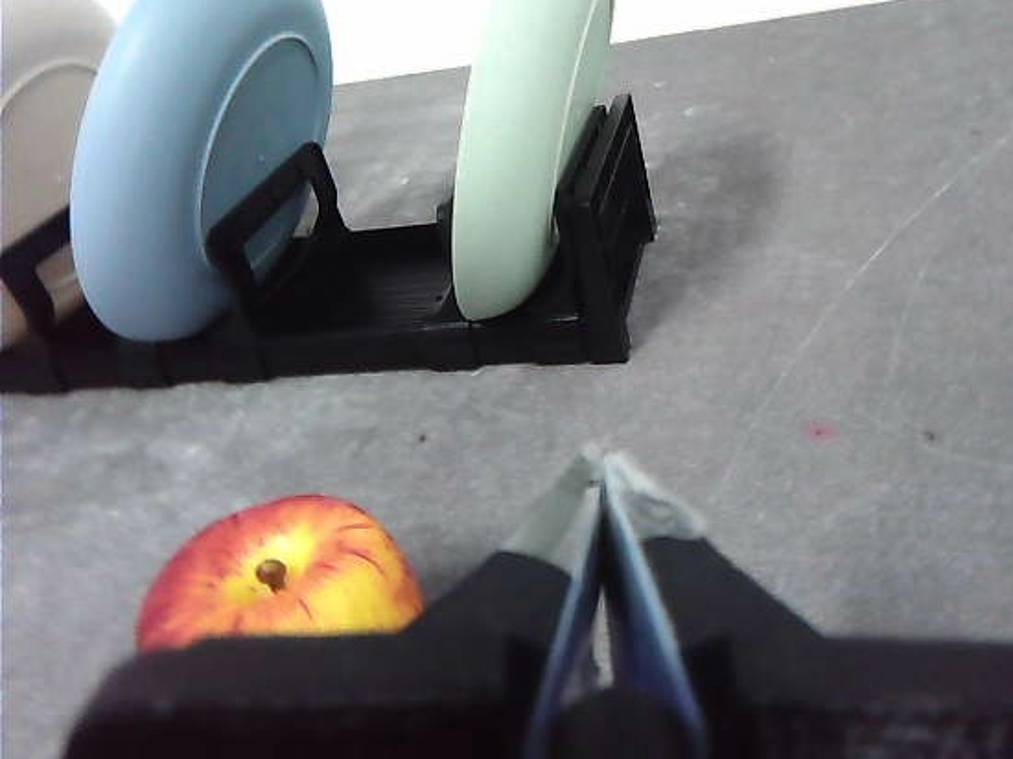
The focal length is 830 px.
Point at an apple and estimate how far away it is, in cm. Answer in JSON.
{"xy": [301, 564], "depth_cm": 21.6}
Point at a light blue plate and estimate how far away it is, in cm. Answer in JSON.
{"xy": [210, 91], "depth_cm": 33.6}
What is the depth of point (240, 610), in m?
0.20
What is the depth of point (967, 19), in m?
0.63
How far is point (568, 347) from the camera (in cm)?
36.7
